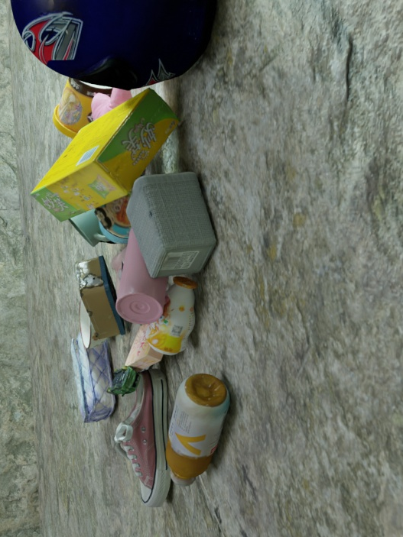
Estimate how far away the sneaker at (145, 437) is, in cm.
118.5
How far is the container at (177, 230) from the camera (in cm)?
94.1
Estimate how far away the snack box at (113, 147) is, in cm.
104.4
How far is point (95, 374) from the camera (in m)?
1.550
